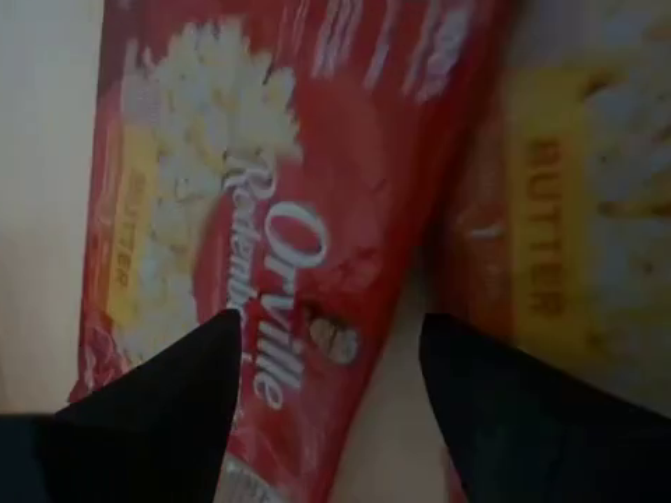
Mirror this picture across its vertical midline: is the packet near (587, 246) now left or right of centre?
left

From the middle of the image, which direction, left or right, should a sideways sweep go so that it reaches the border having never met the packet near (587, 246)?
left

